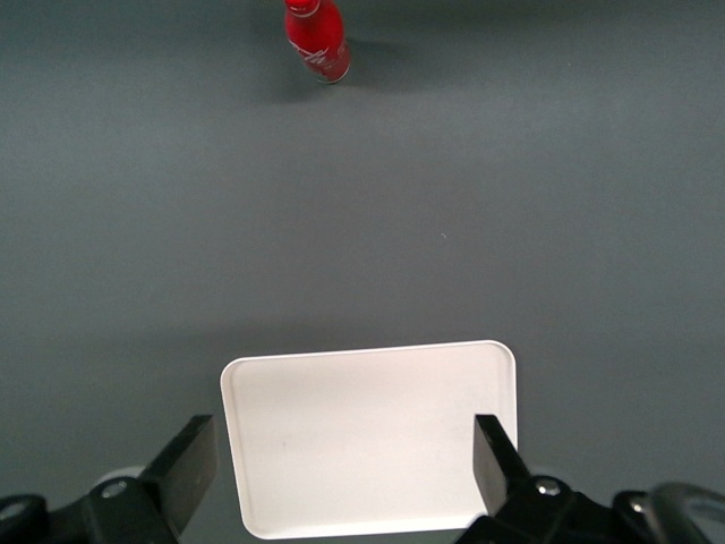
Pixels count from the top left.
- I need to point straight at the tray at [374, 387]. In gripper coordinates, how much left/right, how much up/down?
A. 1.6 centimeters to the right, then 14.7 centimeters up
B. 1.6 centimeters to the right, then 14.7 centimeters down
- B
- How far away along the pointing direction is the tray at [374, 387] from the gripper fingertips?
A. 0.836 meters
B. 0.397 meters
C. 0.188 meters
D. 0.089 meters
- B
